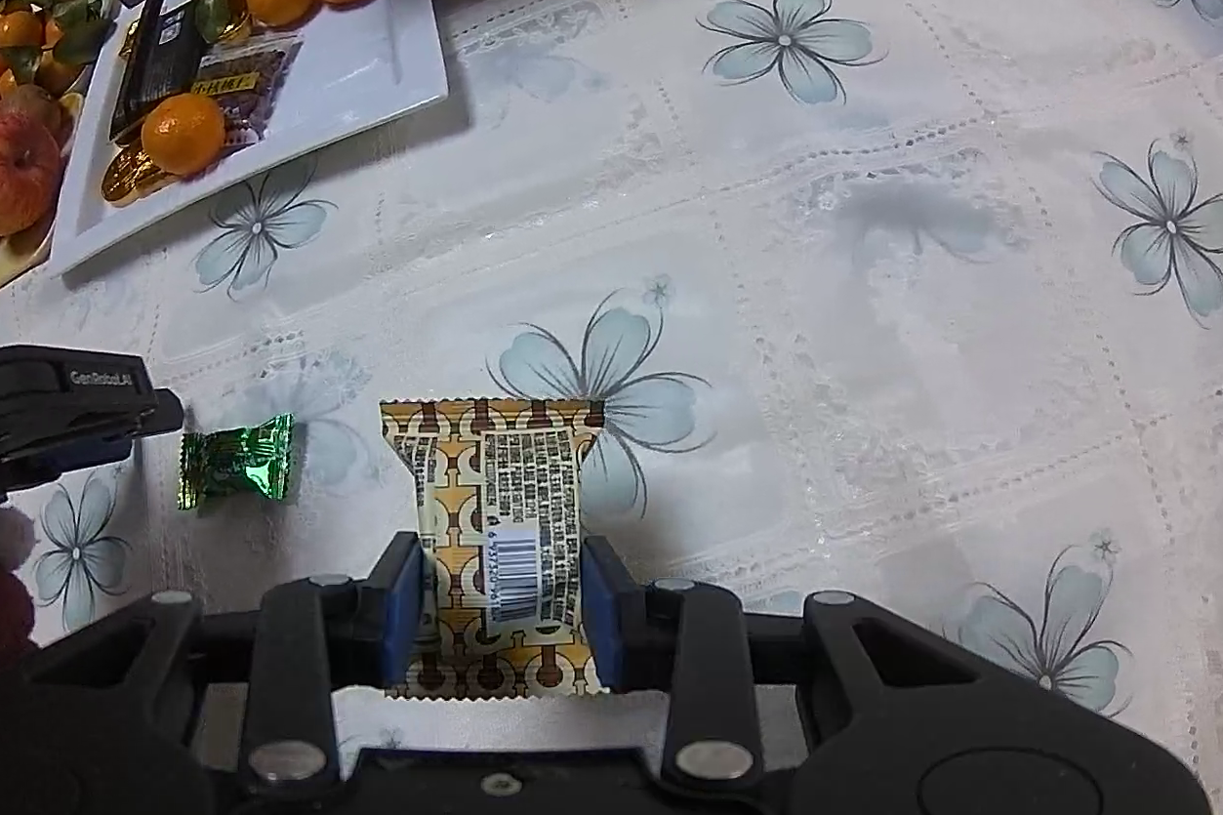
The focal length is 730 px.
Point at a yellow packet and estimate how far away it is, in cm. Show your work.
Location: (495, 467)
Opposite edges: (491, 400), (497, 696)
Apparent size = sqrt((497 - 491)^2 + (696 - 400)^2) = 296 px
Physical size ≈ 6.0 cm
Depth = focal length * physical size / apparent size = 730 * 6.0 / 296 = 14.8 cm
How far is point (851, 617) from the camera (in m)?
0.083
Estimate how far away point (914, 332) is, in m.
0.217
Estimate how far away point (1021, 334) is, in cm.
20.4
